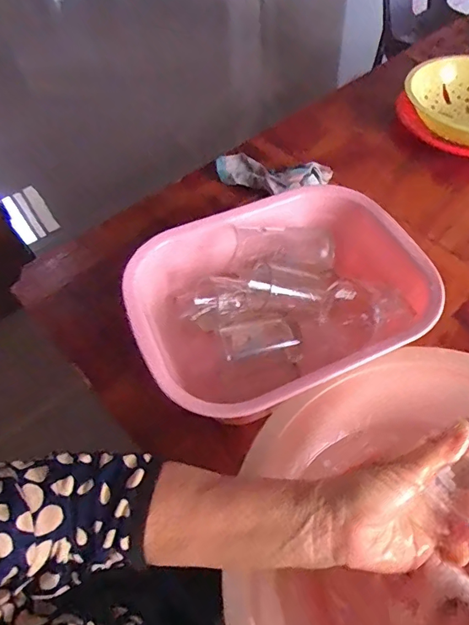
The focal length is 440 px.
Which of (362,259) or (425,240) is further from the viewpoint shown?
(425,240)

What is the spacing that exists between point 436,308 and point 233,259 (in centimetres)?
24.6

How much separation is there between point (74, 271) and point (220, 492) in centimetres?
45.5

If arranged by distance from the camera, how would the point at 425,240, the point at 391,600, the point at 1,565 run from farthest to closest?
the point at 425,240 → the point at 391,600 → the point at 1,565

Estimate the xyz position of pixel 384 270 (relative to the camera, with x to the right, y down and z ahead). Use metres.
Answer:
(0.183, -0.052, 0.522)

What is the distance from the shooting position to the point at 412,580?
38.0 cm

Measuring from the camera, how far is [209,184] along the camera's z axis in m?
0.728

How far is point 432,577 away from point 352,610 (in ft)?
0.355

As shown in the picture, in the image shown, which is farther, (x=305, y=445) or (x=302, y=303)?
(x=302, y=303)

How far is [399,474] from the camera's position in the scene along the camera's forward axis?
290 millimetres

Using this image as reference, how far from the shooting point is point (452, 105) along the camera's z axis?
80.2cm

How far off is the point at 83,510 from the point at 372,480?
0.630 ft

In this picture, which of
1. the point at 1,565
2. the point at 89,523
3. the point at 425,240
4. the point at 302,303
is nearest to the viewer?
the point at 1,565

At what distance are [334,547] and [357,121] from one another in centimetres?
73.1

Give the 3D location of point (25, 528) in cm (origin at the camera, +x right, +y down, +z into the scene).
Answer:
(-12.4, 12.9, 28.5)

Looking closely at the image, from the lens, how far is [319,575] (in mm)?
399

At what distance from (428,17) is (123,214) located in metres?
1.501

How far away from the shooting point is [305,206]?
530 mm

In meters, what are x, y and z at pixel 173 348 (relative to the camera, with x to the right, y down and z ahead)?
(-0.068, 0.040, 0.523)

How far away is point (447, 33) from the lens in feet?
3.200

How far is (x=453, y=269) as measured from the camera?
0.584m

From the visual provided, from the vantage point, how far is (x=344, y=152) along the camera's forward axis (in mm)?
750

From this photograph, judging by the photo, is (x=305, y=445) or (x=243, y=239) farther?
(x=243, y=239)
